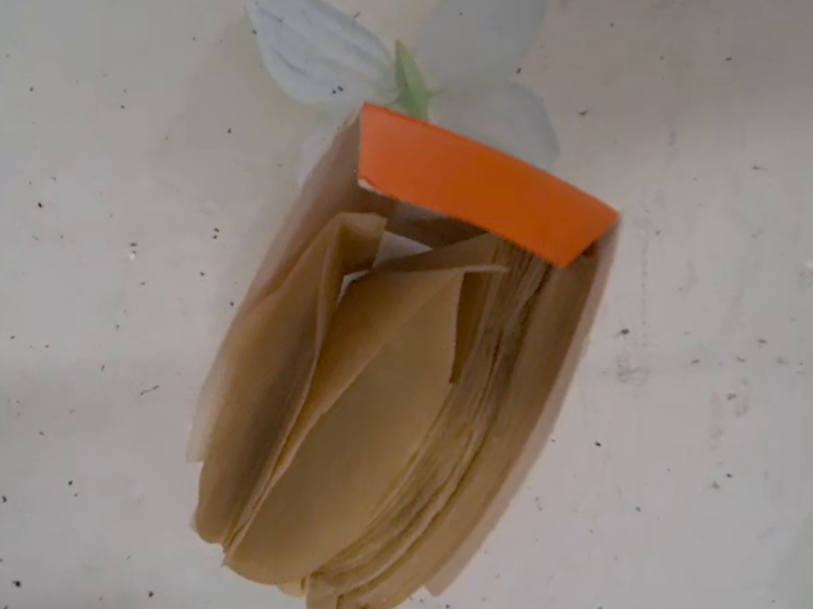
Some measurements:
The orange carton located at (482, 197) — how wide is it in reality?
6.8 cm
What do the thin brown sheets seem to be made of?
Paper
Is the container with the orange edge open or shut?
It is open, with its contents showing.
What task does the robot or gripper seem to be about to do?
Possibly picking up the holder or its contents
Estimate depth: the orange carton located at (482, 197).
15.0 cm
